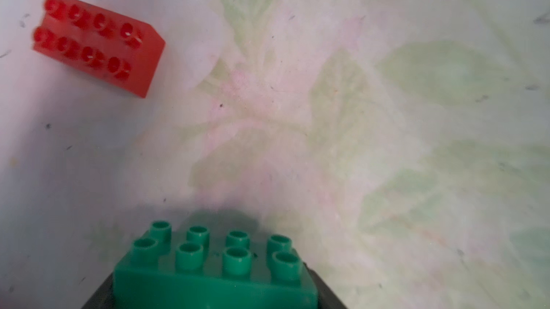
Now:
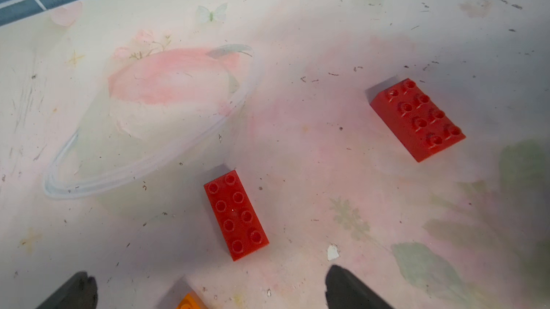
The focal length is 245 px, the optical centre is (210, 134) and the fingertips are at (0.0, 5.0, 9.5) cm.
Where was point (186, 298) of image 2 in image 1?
out of view
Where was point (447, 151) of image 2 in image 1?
[166, 53]
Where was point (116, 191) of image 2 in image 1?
out of view
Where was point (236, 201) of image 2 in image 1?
out of view
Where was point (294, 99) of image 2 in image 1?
out of view
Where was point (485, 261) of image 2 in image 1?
[269, 171]
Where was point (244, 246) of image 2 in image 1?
out of view
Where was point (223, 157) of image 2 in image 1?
out of view
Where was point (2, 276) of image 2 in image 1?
out of view
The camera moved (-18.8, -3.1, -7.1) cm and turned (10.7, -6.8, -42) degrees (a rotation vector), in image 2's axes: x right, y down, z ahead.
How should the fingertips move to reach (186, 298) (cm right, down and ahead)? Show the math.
Same point in image 1: out of view, so can't triangulate
Estimated depth ≈ 18.7 cm
Right of the camera ≈ -1.8 cm
Down from the camera ≈ 11.7 cm
From the fingertips = (right, down, depth) - fingertips = (-1.8, 11.7, 18.7) - (0.0, 5.0, 9.5) = (-1.8, 6.7, 9.2) cm
Between the fingers? no
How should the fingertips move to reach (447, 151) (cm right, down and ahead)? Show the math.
Same point in image 1: (166, 53)
Lens distortion: small
Corrected for the turn = (166, 53) rotated by (-10.7, 6.8, 42) degrees = (241, 100)
Shift in x = 241 - 447 = -206 px
Pixels from centre = 241 - 210 = 31 px
Depth = (focal length · move right - pixels from centre · move ahead) / shift = (245 · (-18.8) - 31 · (-7.1)) / (-206) = (-4606 - (-220.1)) / (-206) = -4385.9 / (-206) = 21.3 cm
Right of the camera = (x - centre x) · depth / focal length = (447 - 210) · 21.3 / 245 = 20.6 cm
Down from the camera = (y - centre y) · depth / focal length = (151 - 134) · 21.3 / 245 = 1.5 cm
From the fingertips = (right, down, depth) - fingertips = (20.6, 1.5, 21.3) - (0.0, 5.0, 9.5) = (20.6, -3.5, 11.8) cm
Between the fingers? no
